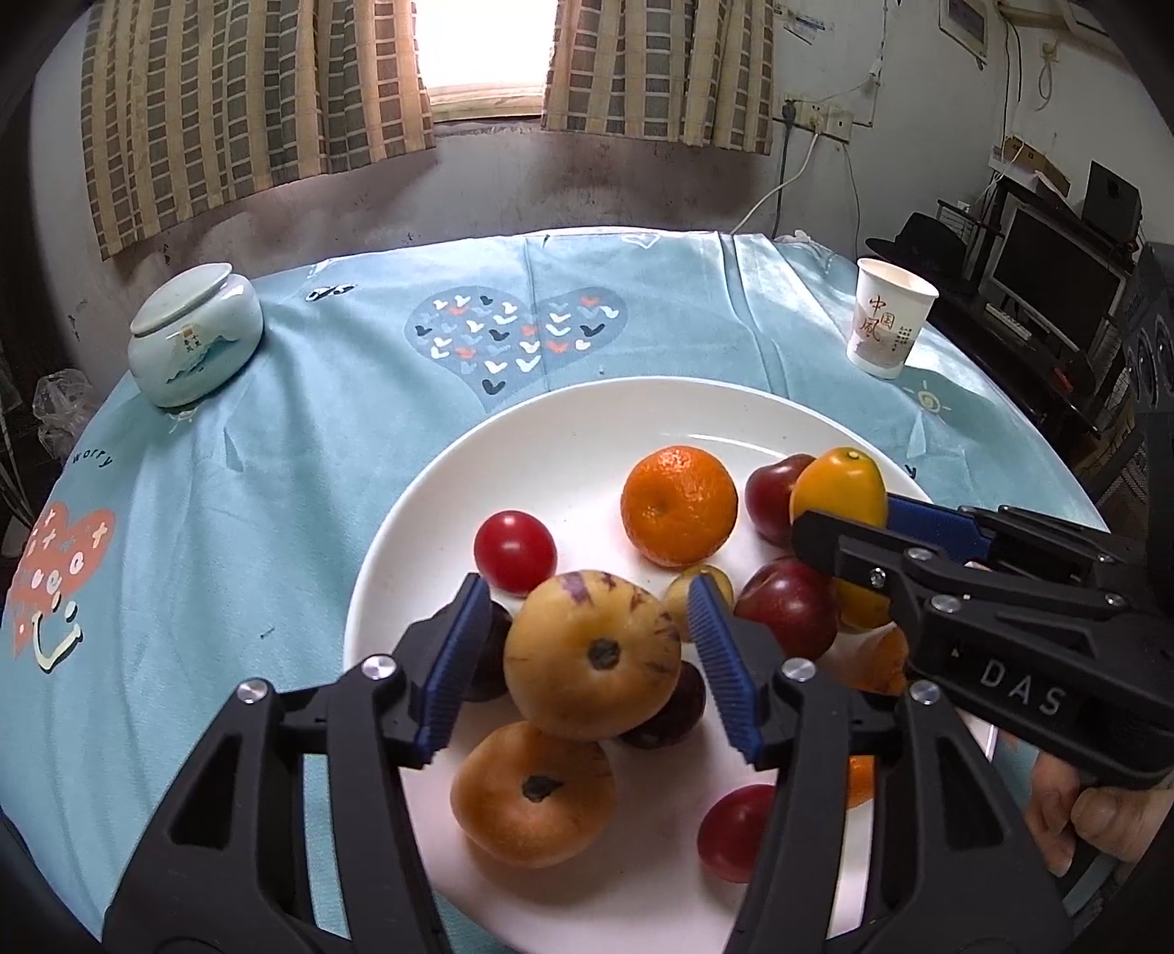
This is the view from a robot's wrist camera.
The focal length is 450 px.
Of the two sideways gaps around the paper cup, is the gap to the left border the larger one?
yes

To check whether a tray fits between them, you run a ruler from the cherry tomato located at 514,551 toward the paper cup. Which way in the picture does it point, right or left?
right

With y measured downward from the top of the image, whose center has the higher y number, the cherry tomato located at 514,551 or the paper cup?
the cherry tomato

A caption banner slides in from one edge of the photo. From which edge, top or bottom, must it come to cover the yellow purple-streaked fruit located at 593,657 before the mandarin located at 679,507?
bottom

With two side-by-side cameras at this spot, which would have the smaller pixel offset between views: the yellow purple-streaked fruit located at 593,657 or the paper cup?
the paper cup

